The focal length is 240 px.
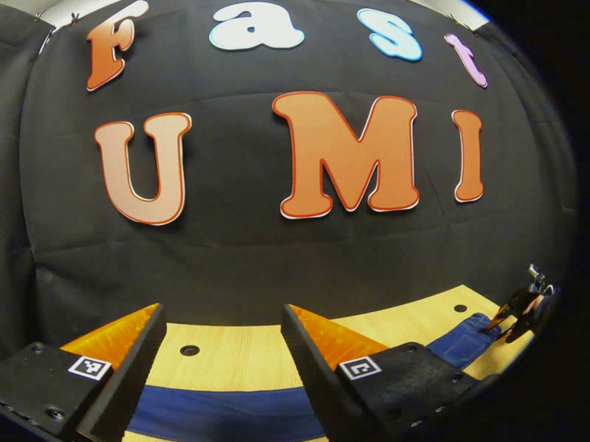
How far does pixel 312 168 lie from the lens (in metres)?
0.509

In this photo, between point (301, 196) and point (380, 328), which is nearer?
point (301, 196)

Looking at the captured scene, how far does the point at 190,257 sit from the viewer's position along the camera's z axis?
0.545 m

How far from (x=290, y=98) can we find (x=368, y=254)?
48.2cm

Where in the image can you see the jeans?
(224,413)

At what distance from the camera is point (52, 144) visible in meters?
0.344

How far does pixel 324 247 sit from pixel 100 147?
650 mm

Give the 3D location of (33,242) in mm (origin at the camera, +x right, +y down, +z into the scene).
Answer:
(-678, 86, 333)

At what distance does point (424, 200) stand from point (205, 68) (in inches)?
27.29

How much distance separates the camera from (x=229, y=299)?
614 millimetres

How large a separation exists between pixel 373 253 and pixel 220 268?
0.412 metres

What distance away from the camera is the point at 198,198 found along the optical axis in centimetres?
49.8

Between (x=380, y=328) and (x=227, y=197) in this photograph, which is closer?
(x=227, y=197)

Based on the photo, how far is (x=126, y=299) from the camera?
54.7 cm

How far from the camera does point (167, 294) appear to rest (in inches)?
22.49

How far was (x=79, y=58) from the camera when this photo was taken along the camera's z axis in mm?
300

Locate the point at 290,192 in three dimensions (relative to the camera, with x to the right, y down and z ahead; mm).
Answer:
(-9, -73, 528)
